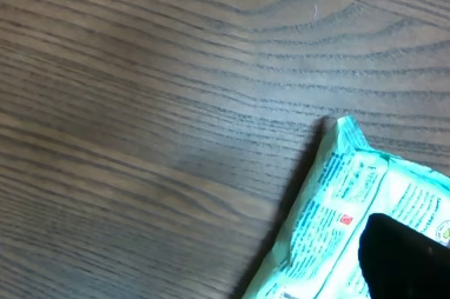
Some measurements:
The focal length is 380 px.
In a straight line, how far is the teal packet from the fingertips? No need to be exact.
Roughly 0.13 m.
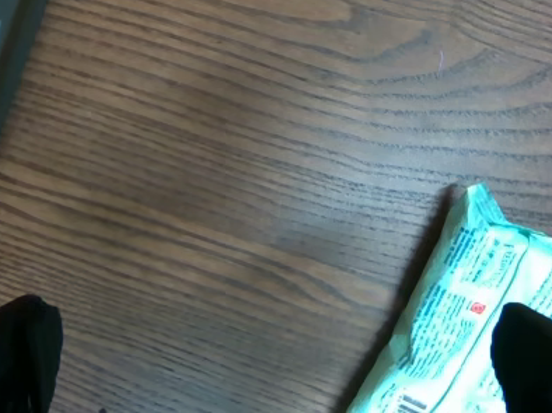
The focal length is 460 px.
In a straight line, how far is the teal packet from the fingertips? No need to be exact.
Roughly 0.13 m.
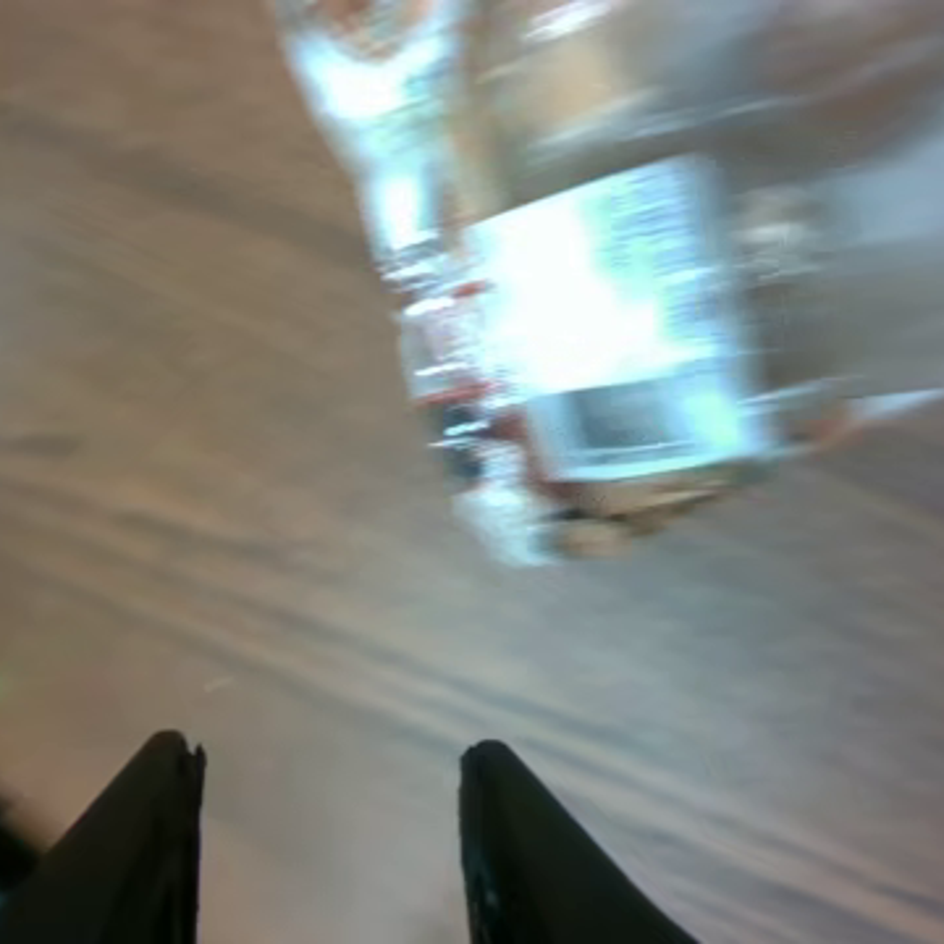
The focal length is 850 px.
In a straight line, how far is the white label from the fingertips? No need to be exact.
Roughly 0.08 m.
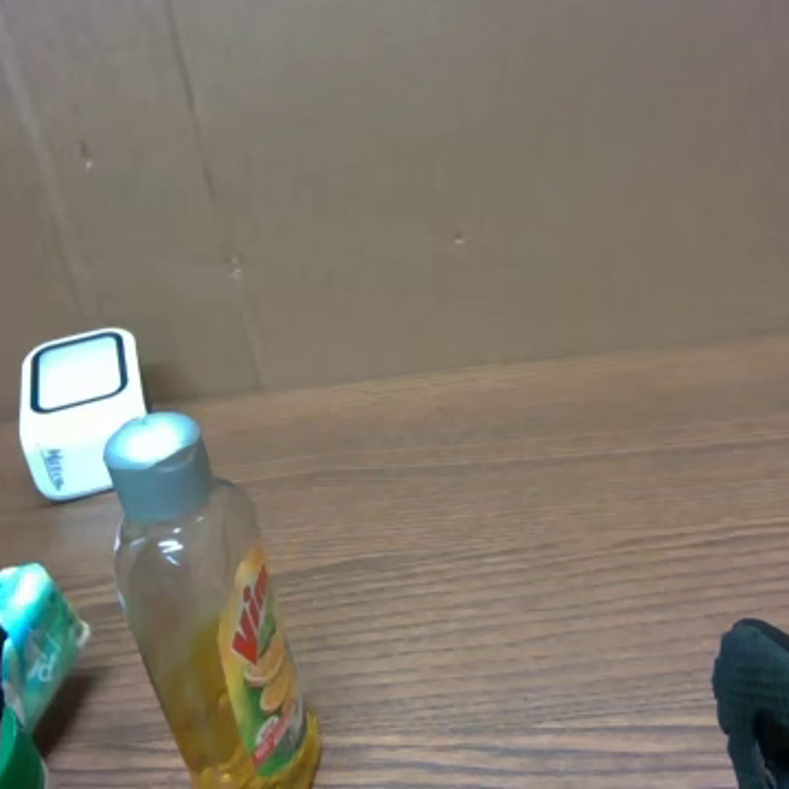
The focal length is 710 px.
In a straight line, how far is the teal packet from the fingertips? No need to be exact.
Roughly 0.27 m.
